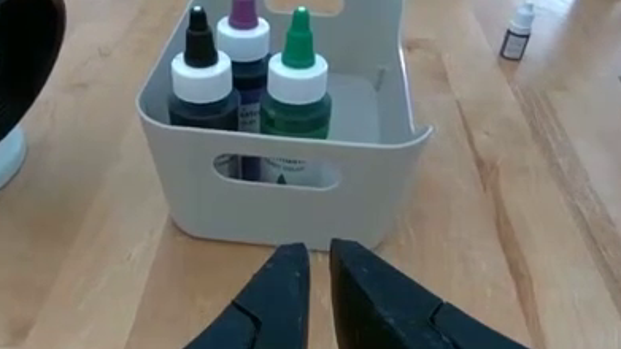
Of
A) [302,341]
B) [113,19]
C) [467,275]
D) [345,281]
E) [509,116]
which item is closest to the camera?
[302,341]

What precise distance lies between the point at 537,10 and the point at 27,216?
48.7 centimetres

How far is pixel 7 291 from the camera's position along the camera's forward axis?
9.26 inches

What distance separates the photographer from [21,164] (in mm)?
302

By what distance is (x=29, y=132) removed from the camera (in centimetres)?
32.5

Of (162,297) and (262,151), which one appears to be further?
(162,297)

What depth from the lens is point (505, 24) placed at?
490 millimetres

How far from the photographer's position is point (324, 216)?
248mm

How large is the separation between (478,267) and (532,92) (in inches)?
7.49

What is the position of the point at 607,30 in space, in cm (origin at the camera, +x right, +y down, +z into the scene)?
(27.1, -13.2, 49.2)

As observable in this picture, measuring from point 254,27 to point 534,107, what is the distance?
0.767 feet

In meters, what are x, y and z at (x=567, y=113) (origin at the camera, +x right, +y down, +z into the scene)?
(0.183, -0.044, 0.384)

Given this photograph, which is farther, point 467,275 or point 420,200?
point 420,200

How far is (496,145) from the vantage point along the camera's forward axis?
0.350 meters

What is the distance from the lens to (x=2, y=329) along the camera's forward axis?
0.220m

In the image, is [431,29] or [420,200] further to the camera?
[431,29]

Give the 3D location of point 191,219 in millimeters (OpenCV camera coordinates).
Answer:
(-61, 23, 258)

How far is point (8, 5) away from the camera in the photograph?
255 mm

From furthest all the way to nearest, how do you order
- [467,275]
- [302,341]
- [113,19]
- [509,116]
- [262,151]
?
[113,19] > [509,116] > [467,275] > [262,151] > [302,341]

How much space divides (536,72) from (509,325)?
0.828ft

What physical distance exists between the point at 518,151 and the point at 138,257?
24.6cm

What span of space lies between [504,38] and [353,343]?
43.8 cm

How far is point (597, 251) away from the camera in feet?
0.935
